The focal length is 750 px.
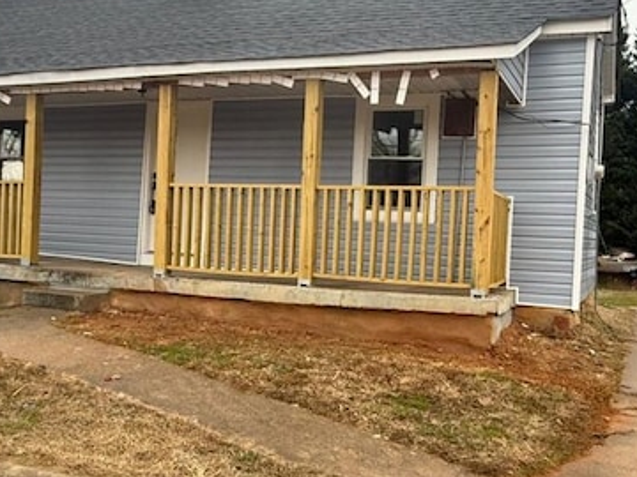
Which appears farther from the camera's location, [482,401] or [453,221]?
[453,221]

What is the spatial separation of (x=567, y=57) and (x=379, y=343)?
401cm

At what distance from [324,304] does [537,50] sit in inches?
154

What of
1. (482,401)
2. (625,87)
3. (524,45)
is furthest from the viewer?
(625,87)

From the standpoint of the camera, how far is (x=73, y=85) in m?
8.73

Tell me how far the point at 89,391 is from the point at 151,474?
5.60 ft

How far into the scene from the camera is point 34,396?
5100 mm

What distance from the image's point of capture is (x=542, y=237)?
8590 millimetres

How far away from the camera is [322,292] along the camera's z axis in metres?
7.33

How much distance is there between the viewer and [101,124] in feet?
35.8

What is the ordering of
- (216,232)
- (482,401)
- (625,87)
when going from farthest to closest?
(625,87), (216,232), (482,401)

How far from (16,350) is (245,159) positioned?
436cm

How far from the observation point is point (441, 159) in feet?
28.8

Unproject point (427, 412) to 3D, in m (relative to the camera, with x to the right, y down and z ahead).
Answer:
(0.77, 1.24, 5.30)

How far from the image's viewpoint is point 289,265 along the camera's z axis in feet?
25.3

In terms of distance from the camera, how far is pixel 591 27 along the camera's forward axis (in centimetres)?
818

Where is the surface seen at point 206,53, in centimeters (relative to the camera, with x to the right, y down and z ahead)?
(-121, -199, 815)

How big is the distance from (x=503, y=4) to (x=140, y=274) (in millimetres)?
5205

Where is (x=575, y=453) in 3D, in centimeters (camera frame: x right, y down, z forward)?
(172, 144, 499)

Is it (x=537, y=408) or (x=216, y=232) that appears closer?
(x=537, y=408)

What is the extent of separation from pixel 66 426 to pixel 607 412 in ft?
13.9

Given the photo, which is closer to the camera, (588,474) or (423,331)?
(588,474)

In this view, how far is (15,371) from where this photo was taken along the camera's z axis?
5638 millimetres
